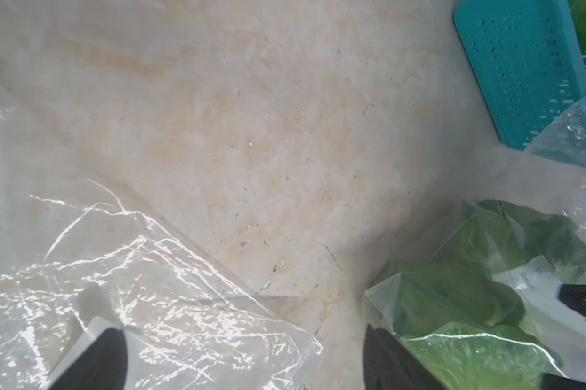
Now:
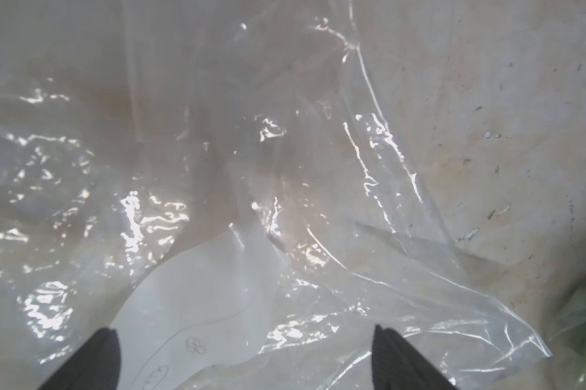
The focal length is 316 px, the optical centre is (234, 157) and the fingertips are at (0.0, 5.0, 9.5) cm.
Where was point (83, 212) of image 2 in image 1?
out of view
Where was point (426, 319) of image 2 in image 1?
[254, 347]
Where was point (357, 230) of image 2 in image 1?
[187, 305]
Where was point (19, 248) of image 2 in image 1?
out of view
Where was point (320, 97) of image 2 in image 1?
[133, 241]
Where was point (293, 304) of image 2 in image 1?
[158, 367]
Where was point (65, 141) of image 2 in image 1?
out of view
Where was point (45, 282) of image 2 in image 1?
out of view
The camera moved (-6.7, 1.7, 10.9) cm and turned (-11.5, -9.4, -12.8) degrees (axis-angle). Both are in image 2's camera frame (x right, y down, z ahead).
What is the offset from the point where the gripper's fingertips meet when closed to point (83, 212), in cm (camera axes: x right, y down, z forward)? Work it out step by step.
In image 1: out of view, so can't triangulate
Depth ≈ 11.0 cm
Right of the camera = (x - centre x) · depth / focal length = (83 - 234) · 11.0 / 316 = -5.3 cm
Down from the camera = (y - centre y) · depth / focal length = (212 - 157) · 11.0 / 316 = 1.9 cm
From the fingertips = (right, down, depth) - fingertips = (-5.3, 1.9, 11.0) - (0.0, 5.0, 9.5) = (-5.3, -3.1, 1.5) cm
Between the fingers? no
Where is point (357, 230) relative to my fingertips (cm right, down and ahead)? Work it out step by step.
In image 1: (187, 305)
Lens distortion: small
With the camera's turn undone = (187, 305) rotated by (11.5, 9.4, 12.8) degrees = (218, 225)
Parallax in x = 218 - 357 = -139 px
Pixels from centre = 218 - 234 = -16 px
Depth = (focal length · move right - pixels from centre · move ahead) / parallax = (316 · (-6.7) - (-16) · 10.9) / (-139) = (-2117.2 - (-174.4)) / (-139) = -1942.8 / (-139) = 14.0 cm
Right of the camera ≈ 5.5 cm
Down from the camera ≈ 3.0 cm
From the fingertips = (right, down, depth) - fingertips = (5.5, 3.0, 14.0) - (0.0, 5.0, 9.5) = (5.5, -2.0, 4.5) cm
Between the fingers? no
